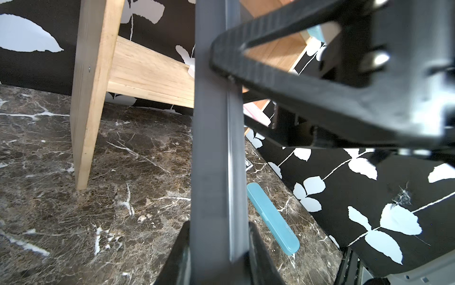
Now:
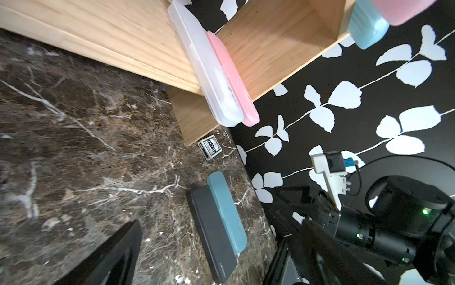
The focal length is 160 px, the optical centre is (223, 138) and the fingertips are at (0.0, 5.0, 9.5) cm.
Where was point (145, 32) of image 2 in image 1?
[179, 85]
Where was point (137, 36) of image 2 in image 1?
[175, 87]
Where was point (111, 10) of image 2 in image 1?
[162, 79]
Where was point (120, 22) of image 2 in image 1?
[168, 83]
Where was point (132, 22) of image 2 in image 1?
[172, 81]
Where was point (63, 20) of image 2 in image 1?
[147, 87]
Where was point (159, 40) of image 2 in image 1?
[187, 86]
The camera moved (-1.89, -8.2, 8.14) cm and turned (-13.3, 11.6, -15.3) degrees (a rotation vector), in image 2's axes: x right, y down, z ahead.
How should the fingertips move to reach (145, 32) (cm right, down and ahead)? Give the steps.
Match in image 1: (179, 85)
Lens distortion: small, but non-square pixels can throw off triangulation
Depth by eye ≈ 18.2 cm
Right of the camera ≈ -8.9 cm
Down from the camera ≈ -11.3 cm
From the fingertips = (right, down, depth) - fingertips = (-8.9, -11.3, 18.2) - (0.0, 5.0, 9.5) = (-8.9, -16.3, 8.7) cm
Would the fingertips close on that exact spot? no
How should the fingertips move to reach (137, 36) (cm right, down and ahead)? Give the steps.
Match in image 1: (175, 87)
Lens distortion: small
With the camera's turn undone = (175, 87) rotated by (13.3, -11.6, 15.3) degrees = (153, 17)
Disparity in y = 17 - 36 = -19 px
Pixels from centre = 17 - 138 = -121 px
Depth = (focal length × move down - pixels from centre × move ahead) / disparity = (160 × (-8.2) - (-121) × 8.14) / (-19) = (-1312 - (-984.94)) / (-19) = -327.06 / (-19) = 17.2 cm
Right of the camera ≈ -9.3 cm
Down from the camera ≈ -10.3 cm
From the fingertips = (right, down, depth) - fingertips = (-9.3, -10.3, 17.2) - (0.0, 5.0, 9.5) = (-9.3, -15.3, 7.7) cm
Would the fingertips close on that exact spot? no
